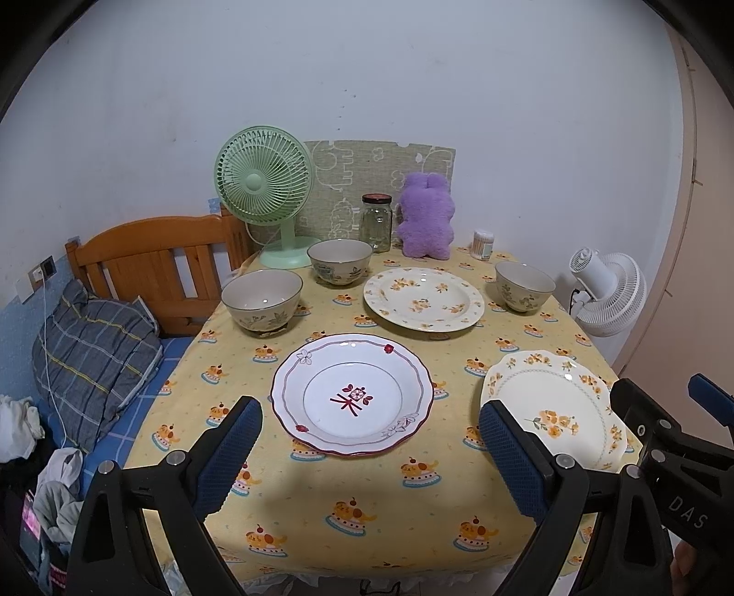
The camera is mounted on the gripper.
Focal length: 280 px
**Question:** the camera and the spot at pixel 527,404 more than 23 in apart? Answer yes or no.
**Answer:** No.

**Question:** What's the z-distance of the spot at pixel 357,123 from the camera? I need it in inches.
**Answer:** It's roughly 22.9 in from the lens.

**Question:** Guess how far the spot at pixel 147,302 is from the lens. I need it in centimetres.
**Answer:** I'd estimate 82.6 cm.

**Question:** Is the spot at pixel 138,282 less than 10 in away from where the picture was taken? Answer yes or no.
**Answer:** No.

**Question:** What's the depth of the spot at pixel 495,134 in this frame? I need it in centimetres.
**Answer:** It's about 58.1 cm away.

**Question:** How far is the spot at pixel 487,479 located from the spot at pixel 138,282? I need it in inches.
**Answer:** Roughly 45.3 in in a straight line.

